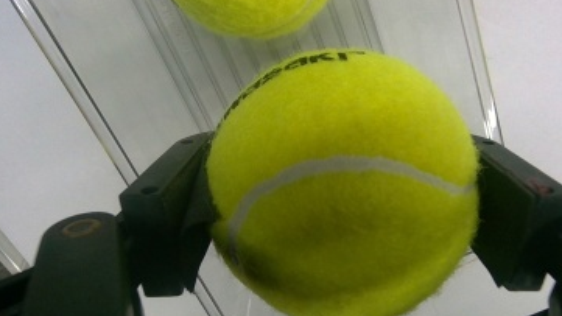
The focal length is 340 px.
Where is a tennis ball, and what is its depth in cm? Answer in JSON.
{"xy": [343, 156], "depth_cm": 6.3}
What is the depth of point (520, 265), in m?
0.078
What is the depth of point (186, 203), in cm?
8.1
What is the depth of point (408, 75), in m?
0.072
